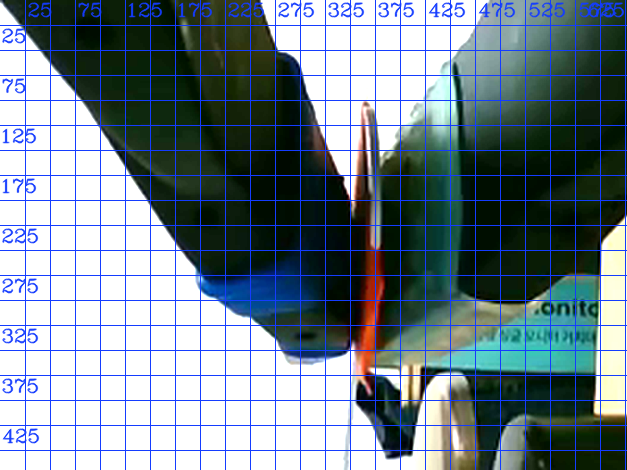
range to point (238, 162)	0.085 meters
